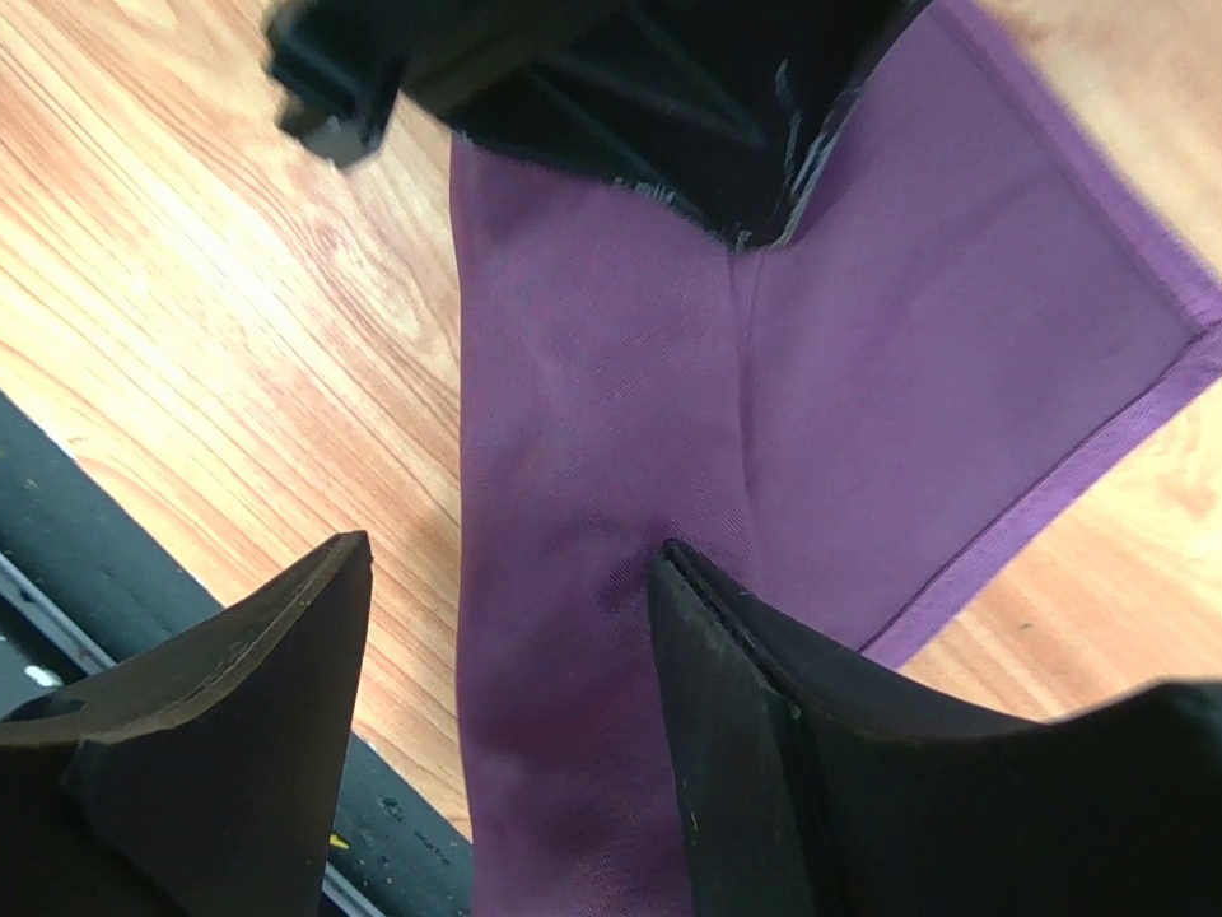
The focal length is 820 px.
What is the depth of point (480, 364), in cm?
16.6
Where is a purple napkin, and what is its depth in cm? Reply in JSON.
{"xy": [831, 405], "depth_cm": 17.6}
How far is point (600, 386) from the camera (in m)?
0.164
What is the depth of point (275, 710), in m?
0.092
